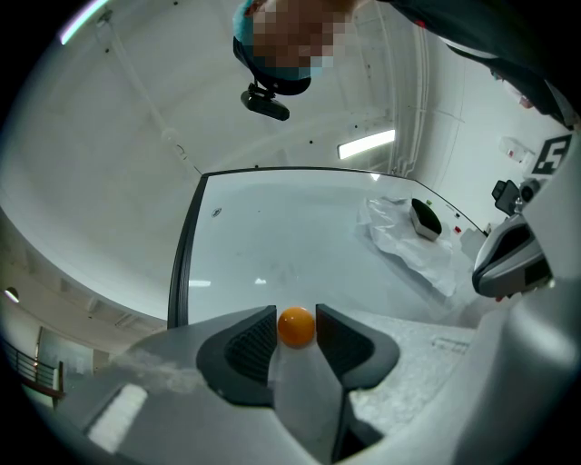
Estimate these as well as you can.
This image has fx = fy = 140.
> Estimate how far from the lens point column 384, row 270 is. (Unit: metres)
0.154 metres
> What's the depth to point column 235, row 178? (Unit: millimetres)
320 millimetres
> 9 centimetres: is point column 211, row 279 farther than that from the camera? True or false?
true
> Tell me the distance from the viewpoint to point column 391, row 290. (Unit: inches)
5.3 inches
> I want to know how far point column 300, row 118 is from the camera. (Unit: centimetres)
189.2 centimetres
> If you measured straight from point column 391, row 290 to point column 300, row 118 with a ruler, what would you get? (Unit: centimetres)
266.3 centimetres
